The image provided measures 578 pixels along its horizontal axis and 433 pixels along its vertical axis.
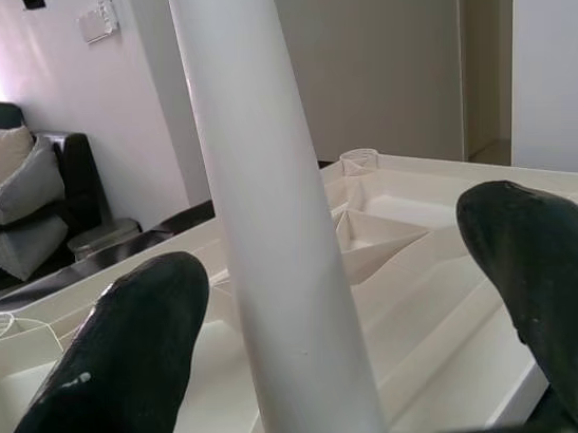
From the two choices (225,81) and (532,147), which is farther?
(532,147)

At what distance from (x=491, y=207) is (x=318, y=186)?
0.163 feet

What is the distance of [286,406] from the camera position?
0.326 feet

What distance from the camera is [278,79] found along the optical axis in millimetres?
121

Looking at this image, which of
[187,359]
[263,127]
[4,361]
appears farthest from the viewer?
[4,361]

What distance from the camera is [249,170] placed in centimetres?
11.6

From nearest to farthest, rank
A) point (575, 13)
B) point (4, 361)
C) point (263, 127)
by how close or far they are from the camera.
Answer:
point (263, 127) < point (4, 361) < point (575, 13)

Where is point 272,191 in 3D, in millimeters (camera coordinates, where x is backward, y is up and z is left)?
(-115, 7, 4)

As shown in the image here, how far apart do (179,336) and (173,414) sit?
0.013m

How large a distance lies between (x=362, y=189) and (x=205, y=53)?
387 mm

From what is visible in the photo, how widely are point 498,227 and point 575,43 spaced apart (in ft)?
1.415

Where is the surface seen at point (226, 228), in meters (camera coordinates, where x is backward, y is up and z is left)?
(-0.117, -0.003, 0.017)

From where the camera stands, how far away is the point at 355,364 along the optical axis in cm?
10.6

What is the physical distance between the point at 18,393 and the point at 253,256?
243 millimetres

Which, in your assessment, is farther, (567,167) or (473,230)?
(567,167)

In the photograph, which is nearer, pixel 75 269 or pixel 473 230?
pixel 473 230

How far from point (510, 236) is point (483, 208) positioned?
0.48 inches

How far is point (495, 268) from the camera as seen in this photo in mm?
82

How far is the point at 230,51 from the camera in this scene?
11.9 cm

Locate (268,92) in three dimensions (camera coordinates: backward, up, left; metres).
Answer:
(-0.119, 0.035, 0.006)

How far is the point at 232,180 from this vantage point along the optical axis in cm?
11.7

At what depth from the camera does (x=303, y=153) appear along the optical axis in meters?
0.122

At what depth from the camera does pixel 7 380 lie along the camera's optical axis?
279 mm
